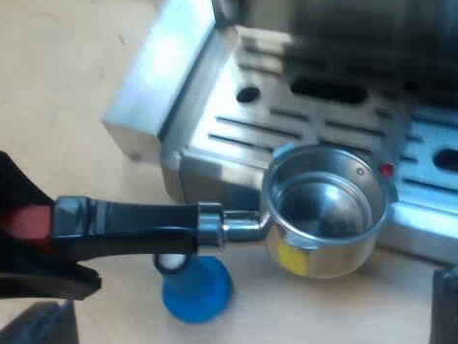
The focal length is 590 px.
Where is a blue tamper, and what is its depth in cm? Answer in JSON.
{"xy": [197, 285], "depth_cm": 39.5}
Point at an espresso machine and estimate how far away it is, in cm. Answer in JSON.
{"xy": [399, 59], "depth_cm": 42.1}
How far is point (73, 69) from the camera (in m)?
0.558
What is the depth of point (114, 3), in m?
0.587
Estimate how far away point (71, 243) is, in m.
0.300
